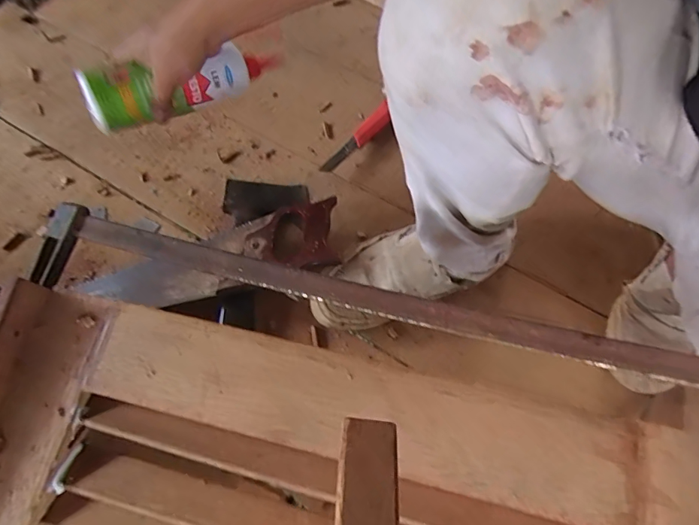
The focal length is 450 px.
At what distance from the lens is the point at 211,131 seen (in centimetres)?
70.8

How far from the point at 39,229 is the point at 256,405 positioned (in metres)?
0.50

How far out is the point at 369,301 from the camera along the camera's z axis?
0.35 metres

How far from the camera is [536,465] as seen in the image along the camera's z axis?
0.29 meters

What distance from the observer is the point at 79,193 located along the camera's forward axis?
2.140 ft

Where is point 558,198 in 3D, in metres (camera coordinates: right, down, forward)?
(0.255, -0.078, 0.550)

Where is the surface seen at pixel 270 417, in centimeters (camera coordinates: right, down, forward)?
(-5.6, 10.8, 31.5)

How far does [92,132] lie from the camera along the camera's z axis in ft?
2.32

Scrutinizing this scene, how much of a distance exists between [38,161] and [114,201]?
0.14 meters

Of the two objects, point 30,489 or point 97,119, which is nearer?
point 30,489

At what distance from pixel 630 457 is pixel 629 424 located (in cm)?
2.0

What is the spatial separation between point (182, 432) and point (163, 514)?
0.06 metres

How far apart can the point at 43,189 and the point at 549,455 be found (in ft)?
2.35

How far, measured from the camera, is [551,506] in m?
0.28

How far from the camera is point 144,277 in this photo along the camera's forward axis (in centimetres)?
57.3

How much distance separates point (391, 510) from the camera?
0.721 feet

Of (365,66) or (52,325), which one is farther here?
(365,66)

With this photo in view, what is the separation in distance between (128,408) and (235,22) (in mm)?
379

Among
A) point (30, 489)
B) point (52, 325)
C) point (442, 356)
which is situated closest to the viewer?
point (30, 489)

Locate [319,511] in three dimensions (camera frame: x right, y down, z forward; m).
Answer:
(-0.021, 0.172, 0.311)

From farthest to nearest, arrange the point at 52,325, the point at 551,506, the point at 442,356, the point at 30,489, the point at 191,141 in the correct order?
the point at 191,141 > the point at 442,356 > the point at 52,325 > the point at 30,489 > the point at 551,506

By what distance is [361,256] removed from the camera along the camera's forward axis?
1.914 feet
